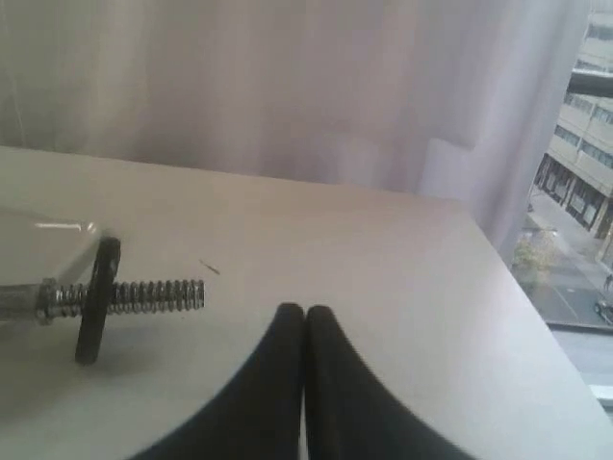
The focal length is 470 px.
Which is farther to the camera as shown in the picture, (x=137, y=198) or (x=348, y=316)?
(x=137, y=198)

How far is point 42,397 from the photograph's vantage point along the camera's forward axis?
34.5cm

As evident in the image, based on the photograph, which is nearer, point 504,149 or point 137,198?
point 137,198

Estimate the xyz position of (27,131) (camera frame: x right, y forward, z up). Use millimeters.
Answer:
(-457, 777, 162)

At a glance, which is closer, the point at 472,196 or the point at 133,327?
the point at 133,327

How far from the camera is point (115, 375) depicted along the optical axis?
369mm

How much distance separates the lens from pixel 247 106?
74.9 centimetres

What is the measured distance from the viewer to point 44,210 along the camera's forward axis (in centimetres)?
59.0

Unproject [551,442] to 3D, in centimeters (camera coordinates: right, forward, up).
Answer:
(17.8, 35.4, -15.3)

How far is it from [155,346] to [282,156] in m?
0.455

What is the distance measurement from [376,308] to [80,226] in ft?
1.156

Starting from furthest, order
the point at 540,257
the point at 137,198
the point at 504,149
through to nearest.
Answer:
the point at 540,257 → the point at 504,149 → the point at 137,198

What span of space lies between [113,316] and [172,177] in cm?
33.7

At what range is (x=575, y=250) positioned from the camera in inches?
76.69

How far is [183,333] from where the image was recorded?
418 millimetres

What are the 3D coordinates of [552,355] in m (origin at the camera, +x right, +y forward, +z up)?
(0.224, 0.441, -0.114)

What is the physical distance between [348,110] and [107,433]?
57.7 centimetres

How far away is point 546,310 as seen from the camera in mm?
1815

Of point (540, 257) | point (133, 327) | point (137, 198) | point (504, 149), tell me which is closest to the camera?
point (133, 327)

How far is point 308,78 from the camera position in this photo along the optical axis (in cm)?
72.9

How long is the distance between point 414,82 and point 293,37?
0.201 meters

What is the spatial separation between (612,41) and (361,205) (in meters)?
0.991

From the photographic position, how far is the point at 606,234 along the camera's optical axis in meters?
1.834
